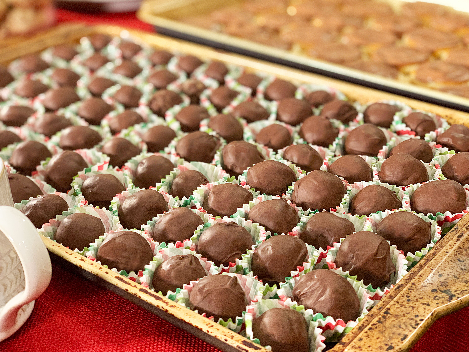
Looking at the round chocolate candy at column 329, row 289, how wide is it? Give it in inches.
around 1.3 inches
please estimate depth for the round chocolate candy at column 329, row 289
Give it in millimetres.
around 358 millimetres
